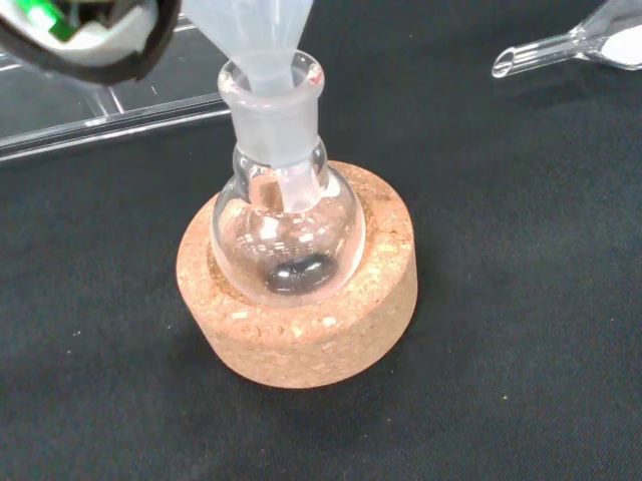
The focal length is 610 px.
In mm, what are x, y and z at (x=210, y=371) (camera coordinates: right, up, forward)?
(-38, -44, 207)

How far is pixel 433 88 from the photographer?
292 mm

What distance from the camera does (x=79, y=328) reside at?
0.750ft

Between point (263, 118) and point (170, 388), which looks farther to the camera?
point (170, 388)

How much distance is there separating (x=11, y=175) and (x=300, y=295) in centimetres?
19.2

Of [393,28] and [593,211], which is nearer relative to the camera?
[593,211]

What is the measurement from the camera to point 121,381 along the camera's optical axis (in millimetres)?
210

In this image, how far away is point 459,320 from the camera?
0.205 meters

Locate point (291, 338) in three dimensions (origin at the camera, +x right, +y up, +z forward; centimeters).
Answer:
(-0.9, -2.8, 17.6)

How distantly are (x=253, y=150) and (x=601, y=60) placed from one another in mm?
192

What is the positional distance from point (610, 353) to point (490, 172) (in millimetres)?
89

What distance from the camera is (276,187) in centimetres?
16.9

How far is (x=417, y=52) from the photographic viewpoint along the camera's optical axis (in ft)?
1.031

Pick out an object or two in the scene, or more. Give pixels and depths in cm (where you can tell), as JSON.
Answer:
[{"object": "translucent funnel", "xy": [255, 41], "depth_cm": 13.5}, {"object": "flask", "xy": [287, 234], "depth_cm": 17.9}, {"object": "ring", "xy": [301, 353]}]

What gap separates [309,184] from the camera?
0.573 ft

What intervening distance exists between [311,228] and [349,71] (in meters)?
0.157

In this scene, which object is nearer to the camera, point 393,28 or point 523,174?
point 523,174

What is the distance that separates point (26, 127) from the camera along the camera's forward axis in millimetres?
322
